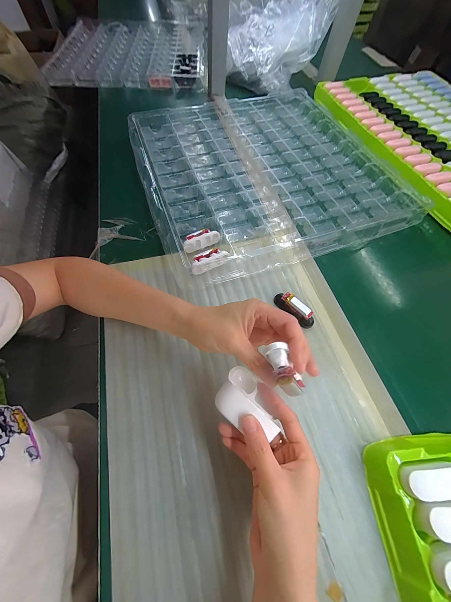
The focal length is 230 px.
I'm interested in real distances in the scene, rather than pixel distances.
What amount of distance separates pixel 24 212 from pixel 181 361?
1.09 metres

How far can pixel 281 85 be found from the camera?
608 mm

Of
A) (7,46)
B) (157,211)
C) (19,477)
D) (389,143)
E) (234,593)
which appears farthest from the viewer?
(7,46)

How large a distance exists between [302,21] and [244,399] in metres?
0.95

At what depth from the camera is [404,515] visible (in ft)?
0.73

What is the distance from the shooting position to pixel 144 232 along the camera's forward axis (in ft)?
1.26

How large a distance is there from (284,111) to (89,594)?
896 millimetres

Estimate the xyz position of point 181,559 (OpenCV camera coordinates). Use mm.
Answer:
(-40, 227, 210)

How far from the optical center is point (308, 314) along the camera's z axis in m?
0.31

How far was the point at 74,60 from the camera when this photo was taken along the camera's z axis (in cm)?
62.4

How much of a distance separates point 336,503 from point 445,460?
11.4cm

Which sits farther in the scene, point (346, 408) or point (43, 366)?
point (43, 366)

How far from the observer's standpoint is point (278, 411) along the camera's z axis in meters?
0.23

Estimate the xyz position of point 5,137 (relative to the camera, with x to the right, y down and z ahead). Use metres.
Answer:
(-1.000, -0.744, 0.948)

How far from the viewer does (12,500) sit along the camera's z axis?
0.18 metres

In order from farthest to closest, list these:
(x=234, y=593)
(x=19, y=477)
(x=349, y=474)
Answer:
1. (x=349, y=474)
2. (x=234, y=593)
3. (x=19, y=477)

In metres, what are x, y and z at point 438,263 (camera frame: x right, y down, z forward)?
(0.448, -0.081, 0.505)

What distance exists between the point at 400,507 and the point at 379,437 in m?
0.06

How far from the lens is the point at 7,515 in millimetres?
173

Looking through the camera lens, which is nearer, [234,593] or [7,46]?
[234,593]

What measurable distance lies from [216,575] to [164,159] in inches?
24.12

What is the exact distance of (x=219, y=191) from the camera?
438 millimetres

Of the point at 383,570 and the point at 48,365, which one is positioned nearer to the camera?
the point at 383,570
